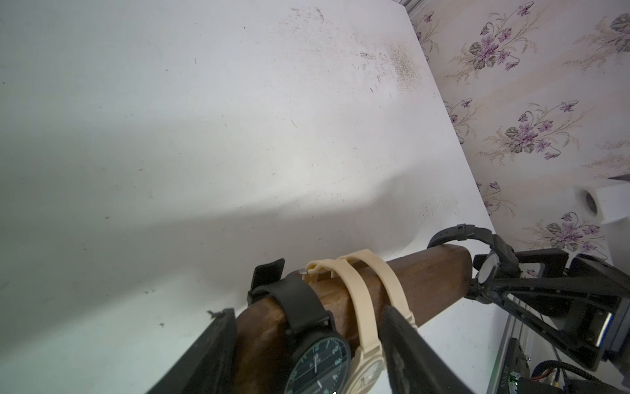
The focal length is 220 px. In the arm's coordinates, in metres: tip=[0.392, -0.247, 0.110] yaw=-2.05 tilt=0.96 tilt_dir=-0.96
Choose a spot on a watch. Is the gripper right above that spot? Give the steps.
Watch: pixel (368, 360)
Going straight down, the gripper lands at: (311, 319)
Offset right in the picture ≈ 0.037 m
Offset up in the picture ≈ -0.020 m
Picture right, in the arm's axes = (cos(yaw), sin(yaw)) = (cos(-2.05), sin(-2.05)) = (-0.461, -0.887)
Picture up, in the arm's axes = (-sin(yaw), cos(yaw)) = (0.887, -0.461)
Move = offset right × picture right + offset up × picture up = 0.037 × (-0.461, -0.887) + (-0.020) × (0.887, -0.461) = (-0.035, -0.024) m
Goal = tip + move = (0.392, -0.247) + (-0.035, -0.024) = (0.357, -0.271) m
Length of the move = √((-0.035)² + (-0.024)²) = 0.042 m
Lined up (within 0.02 m)? 0.042 ≥ 0.02, so no
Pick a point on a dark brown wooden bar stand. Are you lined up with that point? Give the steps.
Dark brown wooden bar stand: pixel (434, 273)
Going straight down, the gripper lands at: (311, 319)
Offset right in the picture ≈ 0.133 m
Offset up in the picture ≈ 0.020 m
Picture right, in the arm's axes = (cos(yaw), sin(yaw)) = (cos(-2.05), sin(-2.05)) = (-0.461, -0.887)
Picture up, in the arm's axes = (-sin(yaw), cos(yaw)) = (0.887, -0.461)
Move = offset right × picture right + offset up × picture up = 0.133 × (-0.461, -0.887) + 0.020 × (0.887, -0.461) = (-0.044, -0.127) m
Goal = tip + move = (0.392, -0.247) + (-0.044, -0.127) = (0.348, -0.374) m
Length of the move = √((-0.044)² + (-0.127)²) = 0.134 m
Lined up (within 0.02 m)? 0.134 ≥ 0.02, so no
